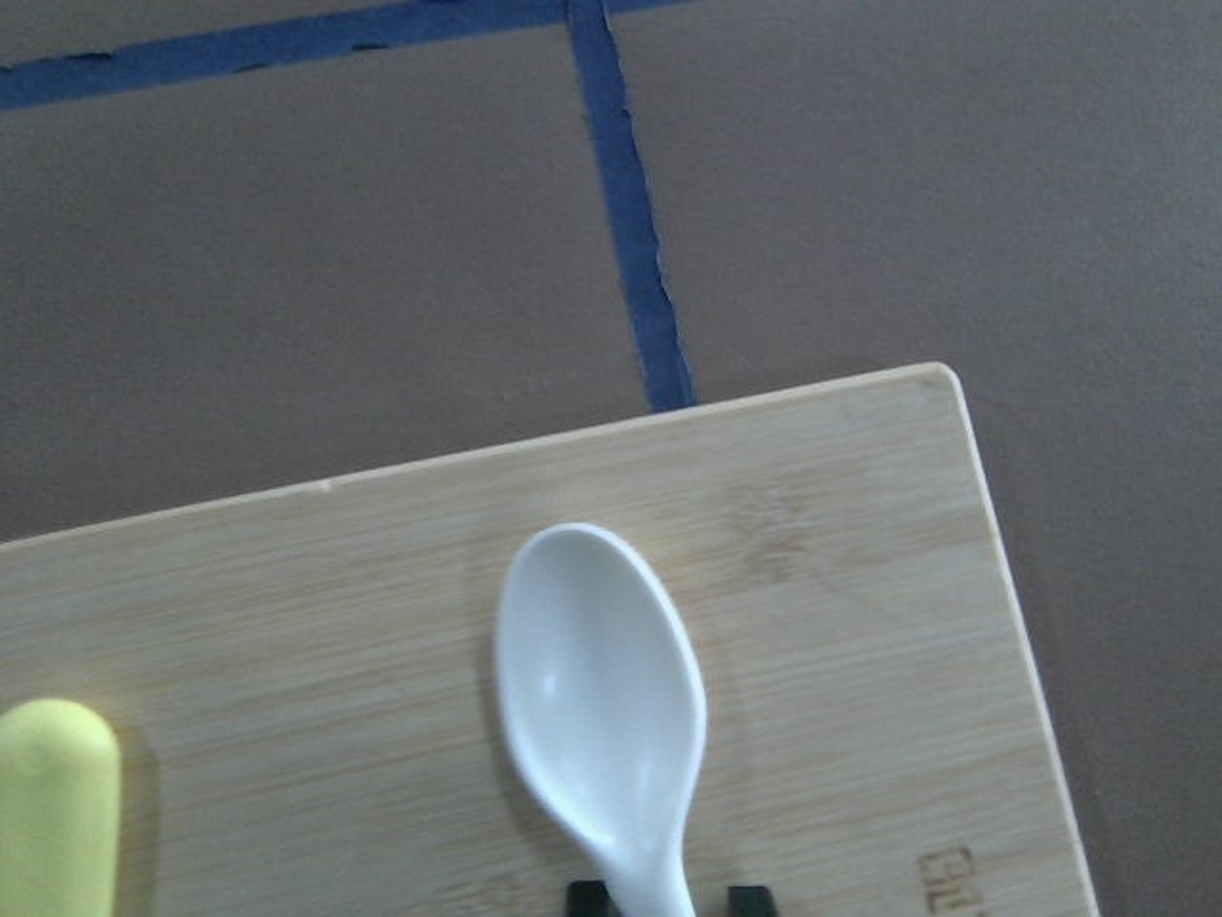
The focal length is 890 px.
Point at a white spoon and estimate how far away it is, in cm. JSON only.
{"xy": [602, 698], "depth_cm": 15.5}
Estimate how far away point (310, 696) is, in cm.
16.2
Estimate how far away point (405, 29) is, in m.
0.190
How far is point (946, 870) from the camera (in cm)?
16.4
